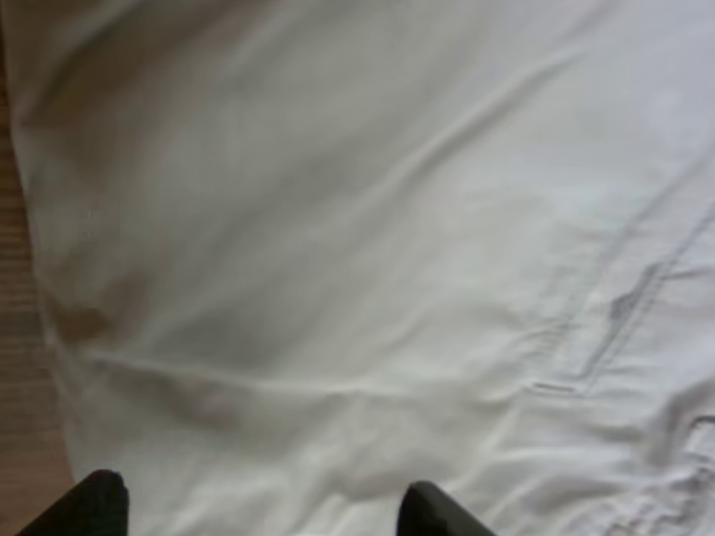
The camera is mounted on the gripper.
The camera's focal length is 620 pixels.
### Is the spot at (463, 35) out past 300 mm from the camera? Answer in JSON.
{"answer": false}

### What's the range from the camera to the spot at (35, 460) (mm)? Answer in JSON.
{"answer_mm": 212}

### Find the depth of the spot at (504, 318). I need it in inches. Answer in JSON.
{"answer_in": 7}

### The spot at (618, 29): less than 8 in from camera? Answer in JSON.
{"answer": true}

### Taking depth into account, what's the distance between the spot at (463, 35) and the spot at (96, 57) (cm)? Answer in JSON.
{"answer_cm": 8}

